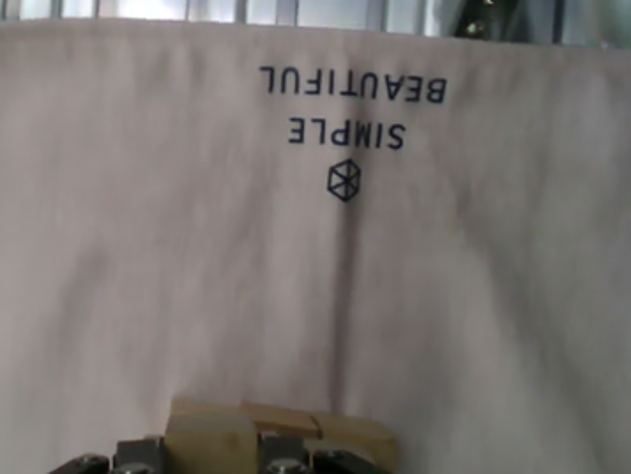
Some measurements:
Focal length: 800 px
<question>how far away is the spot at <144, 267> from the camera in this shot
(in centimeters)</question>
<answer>33.9 cm</answer>
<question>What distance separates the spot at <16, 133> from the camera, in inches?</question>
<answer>12.9 in</answer>
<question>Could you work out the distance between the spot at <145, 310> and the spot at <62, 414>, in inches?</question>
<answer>2.2 in</answer>
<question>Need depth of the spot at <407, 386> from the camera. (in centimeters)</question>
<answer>36.0 cm</answer>
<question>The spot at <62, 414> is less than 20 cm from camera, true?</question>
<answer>No</answer>
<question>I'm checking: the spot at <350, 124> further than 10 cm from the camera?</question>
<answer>Yes</answer>
